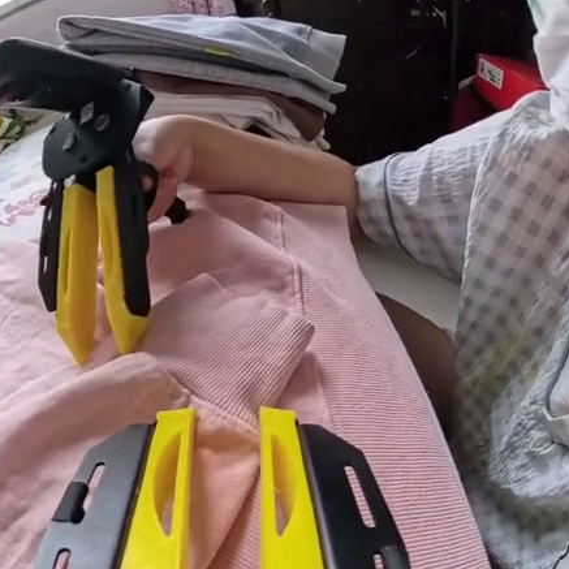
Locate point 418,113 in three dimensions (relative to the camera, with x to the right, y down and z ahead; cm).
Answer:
(72.4, -94.6, 188.5)

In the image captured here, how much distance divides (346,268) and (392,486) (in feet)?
1.041

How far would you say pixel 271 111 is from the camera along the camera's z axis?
2.786 ft

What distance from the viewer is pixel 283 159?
602mm

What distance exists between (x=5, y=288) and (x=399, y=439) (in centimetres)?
63.8

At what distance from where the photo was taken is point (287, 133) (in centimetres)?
86.8

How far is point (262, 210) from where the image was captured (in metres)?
0.587

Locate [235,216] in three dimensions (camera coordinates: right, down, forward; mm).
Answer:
(-72, -104, 560)

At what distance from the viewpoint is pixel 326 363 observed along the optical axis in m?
0.375

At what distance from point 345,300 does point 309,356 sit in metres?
0.119

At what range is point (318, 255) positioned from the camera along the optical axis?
52.5cm

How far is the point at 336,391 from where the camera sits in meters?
0.350

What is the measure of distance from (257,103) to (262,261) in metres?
0.537

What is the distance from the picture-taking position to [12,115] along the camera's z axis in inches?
81.58

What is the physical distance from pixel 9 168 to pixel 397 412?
1.816m

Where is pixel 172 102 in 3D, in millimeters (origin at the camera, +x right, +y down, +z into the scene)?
(-232, -432, 790)

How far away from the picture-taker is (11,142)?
77.36 inches
